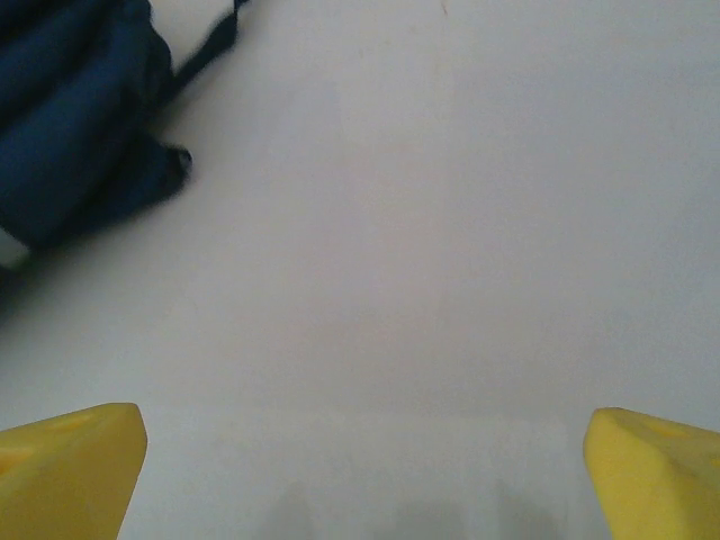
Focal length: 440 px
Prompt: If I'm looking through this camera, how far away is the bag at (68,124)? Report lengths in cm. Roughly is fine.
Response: Approx. 17 cm

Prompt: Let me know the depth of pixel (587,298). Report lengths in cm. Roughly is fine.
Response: Approx. 17 cm

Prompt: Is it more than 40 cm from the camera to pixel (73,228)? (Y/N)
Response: N

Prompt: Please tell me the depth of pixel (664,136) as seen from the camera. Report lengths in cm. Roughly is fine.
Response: Approx. 21 cm

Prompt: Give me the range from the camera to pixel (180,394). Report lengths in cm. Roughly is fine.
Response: Approx. 17 cm

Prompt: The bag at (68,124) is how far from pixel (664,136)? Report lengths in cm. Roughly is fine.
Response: Approx. 27 cm

